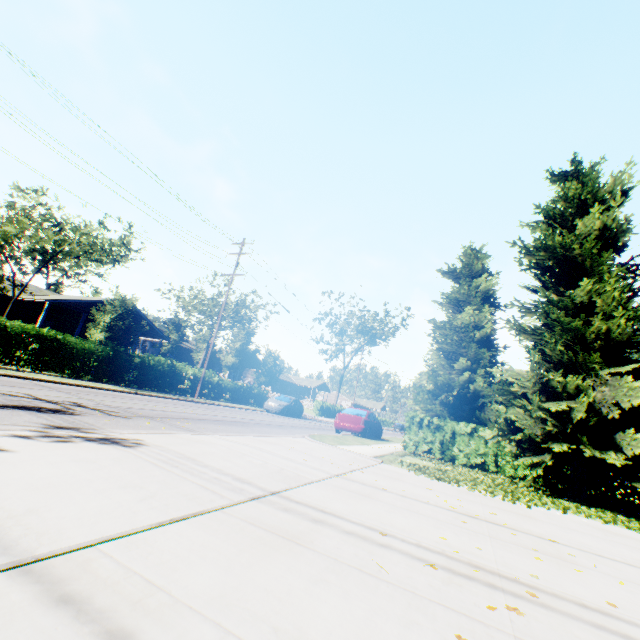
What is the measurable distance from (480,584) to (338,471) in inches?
158

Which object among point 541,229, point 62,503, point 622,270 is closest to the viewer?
point 62,503

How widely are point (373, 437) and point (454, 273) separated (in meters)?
11.2

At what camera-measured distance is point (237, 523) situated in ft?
9.58

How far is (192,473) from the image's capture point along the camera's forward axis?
4055 millimetres

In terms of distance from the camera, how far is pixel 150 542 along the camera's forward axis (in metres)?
2.28

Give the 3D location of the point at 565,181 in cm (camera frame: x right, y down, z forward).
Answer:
(955, -539, 1245)

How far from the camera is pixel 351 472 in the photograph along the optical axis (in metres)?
6.77

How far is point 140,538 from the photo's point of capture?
230 cm

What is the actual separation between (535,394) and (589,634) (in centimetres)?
928

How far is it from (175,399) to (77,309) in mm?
13925

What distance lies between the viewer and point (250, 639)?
62.0 inches

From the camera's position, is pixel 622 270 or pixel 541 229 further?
pixel 541 229

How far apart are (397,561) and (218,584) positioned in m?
1.66

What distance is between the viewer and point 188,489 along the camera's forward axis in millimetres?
3482

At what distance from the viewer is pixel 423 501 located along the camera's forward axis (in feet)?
17.9

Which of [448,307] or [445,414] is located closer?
[445,414]

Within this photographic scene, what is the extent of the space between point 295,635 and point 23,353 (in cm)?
1823

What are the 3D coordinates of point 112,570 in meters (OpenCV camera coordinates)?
(-1.22, 1.47, 1.88)

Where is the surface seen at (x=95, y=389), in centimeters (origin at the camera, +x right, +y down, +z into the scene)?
(-958, 296, 1365)

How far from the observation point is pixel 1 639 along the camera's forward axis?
4.25 ft

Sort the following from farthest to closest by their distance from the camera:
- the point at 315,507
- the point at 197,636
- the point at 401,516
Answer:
1. the point at 401,516
2. the point at 315,507
3. the point at 197,636

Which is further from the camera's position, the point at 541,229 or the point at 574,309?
the point at 541,229
